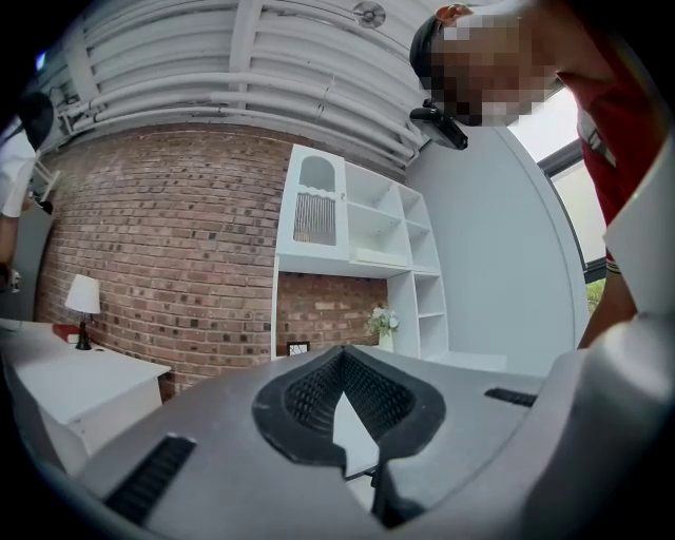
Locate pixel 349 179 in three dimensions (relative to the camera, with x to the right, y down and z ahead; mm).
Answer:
(73, -608, 1015)

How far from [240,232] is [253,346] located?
64.1 cm

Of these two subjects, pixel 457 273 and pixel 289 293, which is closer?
pixel 289 293

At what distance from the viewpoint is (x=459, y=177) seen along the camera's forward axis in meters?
1.131

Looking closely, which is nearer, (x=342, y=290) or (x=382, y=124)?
(x=342, y=290)

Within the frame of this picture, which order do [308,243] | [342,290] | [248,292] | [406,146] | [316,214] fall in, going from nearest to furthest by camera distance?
[308,243]
[316,214]
[248,292]
[342,290]
[406,146]

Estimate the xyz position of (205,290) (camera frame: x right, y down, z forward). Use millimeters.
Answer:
(-703, 119, 689)

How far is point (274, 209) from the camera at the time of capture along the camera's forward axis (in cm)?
95.9

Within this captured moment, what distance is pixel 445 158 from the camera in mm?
1241

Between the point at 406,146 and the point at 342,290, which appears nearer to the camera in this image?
the point at 342,290

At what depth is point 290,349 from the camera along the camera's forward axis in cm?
70.6

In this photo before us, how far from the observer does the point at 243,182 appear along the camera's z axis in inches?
35.83

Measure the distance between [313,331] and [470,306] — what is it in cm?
117.5

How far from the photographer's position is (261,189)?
0.952 meters

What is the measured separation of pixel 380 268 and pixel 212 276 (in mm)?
894

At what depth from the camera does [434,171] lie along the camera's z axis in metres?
1.377

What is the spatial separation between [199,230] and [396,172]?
198.8cm

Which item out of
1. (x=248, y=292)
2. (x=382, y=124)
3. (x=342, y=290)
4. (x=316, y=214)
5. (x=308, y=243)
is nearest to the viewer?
(x=308, y=243)

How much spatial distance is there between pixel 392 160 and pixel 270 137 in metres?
1.322

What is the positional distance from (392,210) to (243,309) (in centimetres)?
110.8

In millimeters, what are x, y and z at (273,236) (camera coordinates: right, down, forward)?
(-395, -189, 914)

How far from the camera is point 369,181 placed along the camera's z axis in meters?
1.033

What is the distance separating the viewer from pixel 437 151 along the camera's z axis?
1.321 metres
